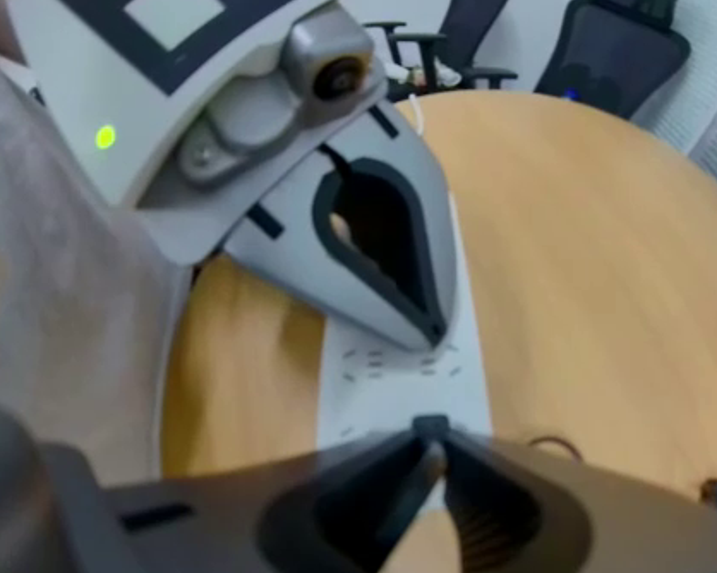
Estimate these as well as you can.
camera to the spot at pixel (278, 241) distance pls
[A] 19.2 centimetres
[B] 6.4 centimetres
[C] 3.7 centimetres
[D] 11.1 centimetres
D
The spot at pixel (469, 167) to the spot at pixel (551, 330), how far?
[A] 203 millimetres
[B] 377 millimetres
A
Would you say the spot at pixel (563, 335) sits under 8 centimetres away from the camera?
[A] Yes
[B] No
B
